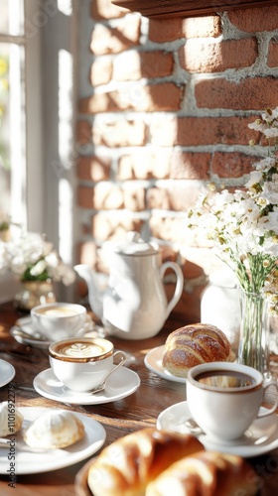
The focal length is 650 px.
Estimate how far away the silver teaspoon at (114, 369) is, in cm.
115.2
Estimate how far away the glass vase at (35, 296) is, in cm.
159.8
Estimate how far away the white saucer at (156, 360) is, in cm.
128.2
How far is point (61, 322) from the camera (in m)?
1.406
